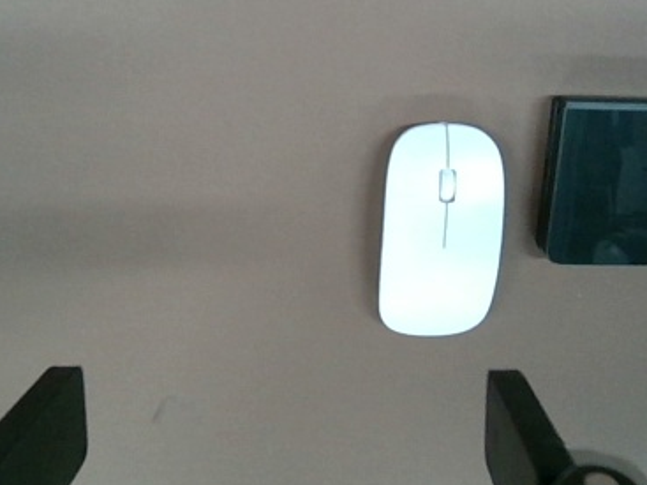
Compared to 0.1 m, is the mouse wider? no
What is the length of the mouse at its widest or tallest, whichever is longer? I need it in meters. 0.108
